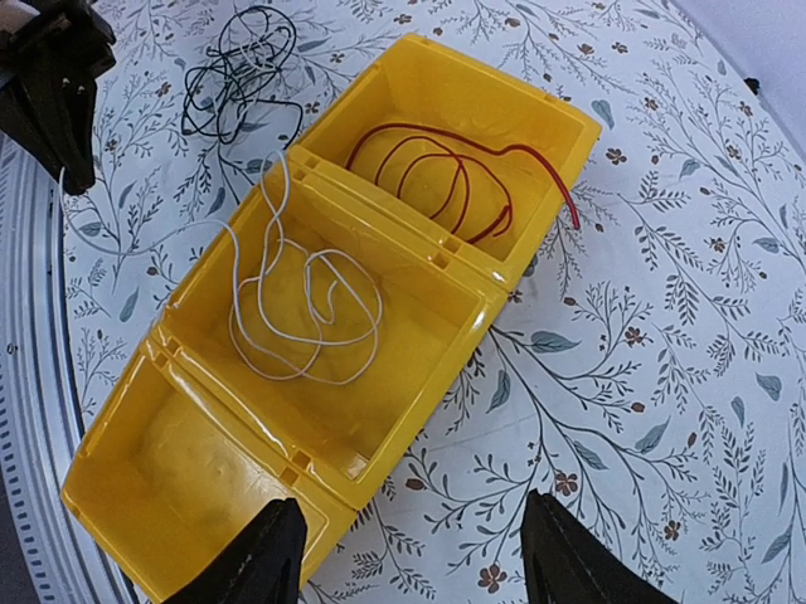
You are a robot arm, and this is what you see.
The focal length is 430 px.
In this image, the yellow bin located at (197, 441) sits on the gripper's left.
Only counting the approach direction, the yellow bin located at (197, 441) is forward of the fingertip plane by 0.129 m.
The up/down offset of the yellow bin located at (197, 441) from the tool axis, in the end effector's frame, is 0.108 m down.
